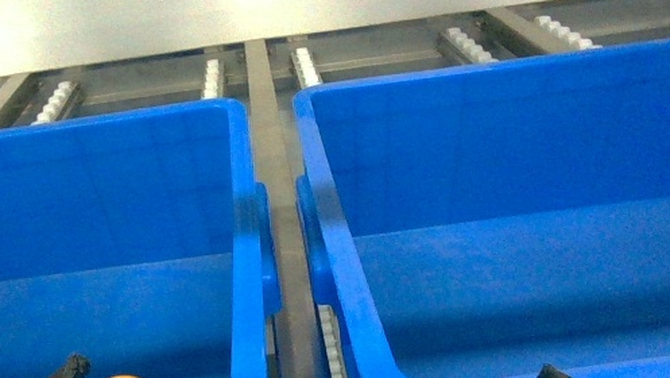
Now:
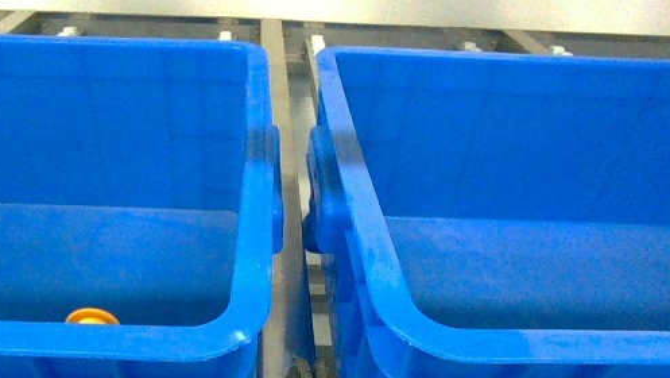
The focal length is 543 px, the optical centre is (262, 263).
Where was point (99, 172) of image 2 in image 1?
[109, 236]
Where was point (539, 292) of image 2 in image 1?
[547, 287]
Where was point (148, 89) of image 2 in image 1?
[141, 156]
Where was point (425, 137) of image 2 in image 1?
[411, 154]
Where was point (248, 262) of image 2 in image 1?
[245, 343]
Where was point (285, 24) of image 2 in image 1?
[268, 43]
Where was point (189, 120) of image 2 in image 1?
[184, 177]
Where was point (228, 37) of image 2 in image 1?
[215, 65]
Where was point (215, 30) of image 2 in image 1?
[202, 60]
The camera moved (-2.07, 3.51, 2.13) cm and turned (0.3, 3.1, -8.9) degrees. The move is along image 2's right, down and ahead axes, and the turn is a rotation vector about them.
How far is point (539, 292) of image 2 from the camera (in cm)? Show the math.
Same point in image 1: (547, 287)
Lens distortion: small
Without the rotation = (547, 287) rotated by (-0.3, -3.1, 8.9) degrees = (504, 330)
Parallax in y = 330 − 292 = 38 px
Pixels from centre = 330 − 263 = 67 px
Depth = (focal length × move down − pixels from centre × move ahead) / parallax = (543 × 3.51 − 67 × 2.13) / 38 = (1905.93 − 142.71) / 38 = 1763.22 / 38 = 46.4 cm
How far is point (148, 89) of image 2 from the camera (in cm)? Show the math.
Same point in image 1: (141, 156)
Lens distortion: small
Without the rotation = (141, 156) rotated by (-0.3, -3.1, 8.9) degrees = (128, 138)
Parallax in y = 138 − 89 = 49 px
Pixels from centre = 138 − 263 = -125 px
Depth = (focal length × move down − pixels from centre × move ahead) / parallax = (543 × 3.51 − (-125) × 2.13) / 49 = (1905.93 − (-266.25)) / 49 = 2172.18 / 49 = 44.3 cm
